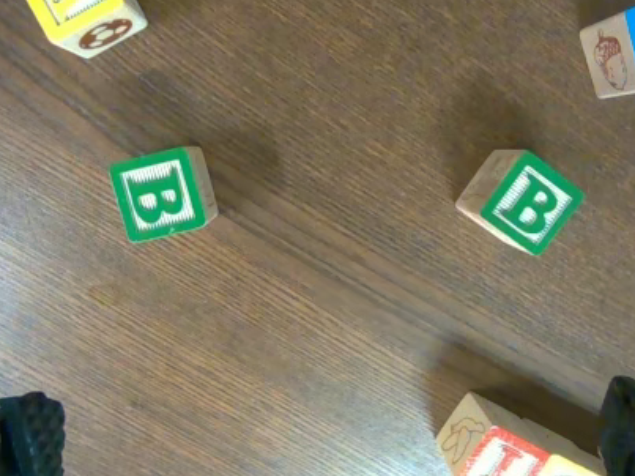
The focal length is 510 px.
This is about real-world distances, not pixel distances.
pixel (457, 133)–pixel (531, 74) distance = 0.039 m
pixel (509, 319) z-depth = 0.231 m
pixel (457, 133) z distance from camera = 0.217 m
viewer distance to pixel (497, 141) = 0.218 m
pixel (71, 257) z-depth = 0.220 m
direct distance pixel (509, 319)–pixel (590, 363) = 0.045 m
